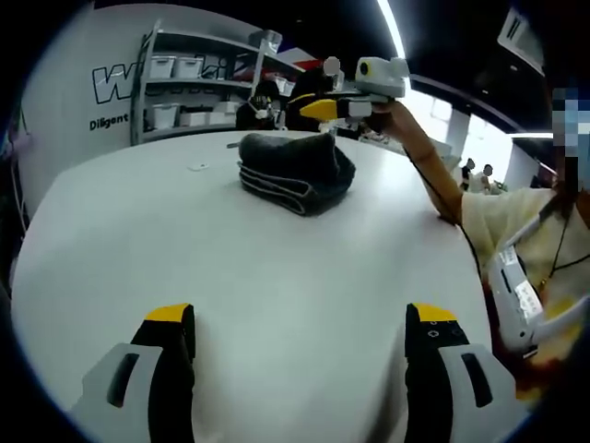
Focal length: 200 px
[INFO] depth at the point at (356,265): 20.0cm.
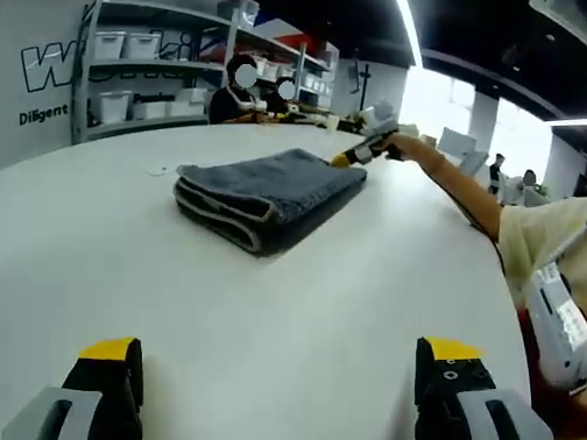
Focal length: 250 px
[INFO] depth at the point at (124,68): 152.1cm.
